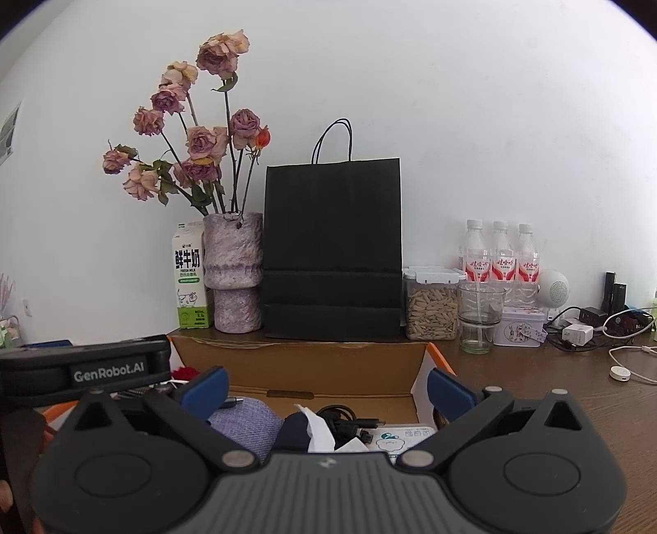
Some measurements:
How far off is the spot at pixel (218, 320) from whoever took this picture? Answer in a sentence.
The range from the camera to the spot at pixel (218, 320) is 61.3 centimeters.
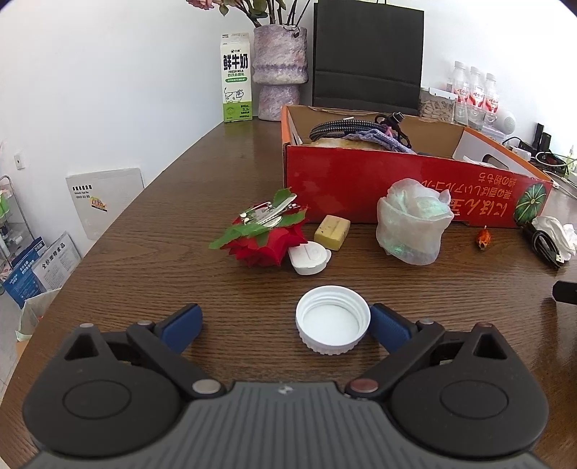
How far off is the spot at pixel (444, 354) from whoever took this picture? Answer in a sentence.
The range from the camera to the spot at pixel (444, 354) is 8.3 centimeters.
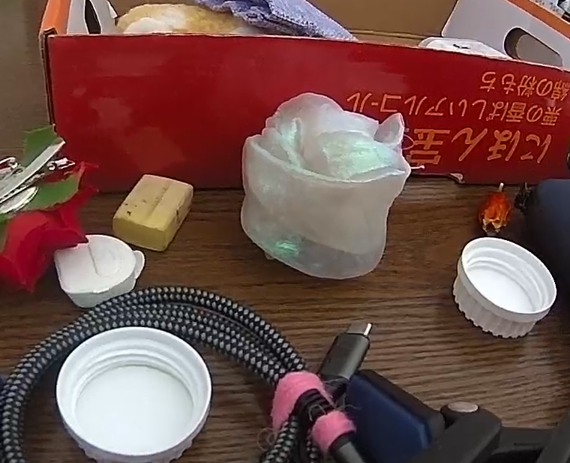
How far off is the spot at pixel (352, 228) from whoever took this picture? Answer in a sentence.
The range from the camera to the spot at pixel (352, 228) is 18.6 centimeters.
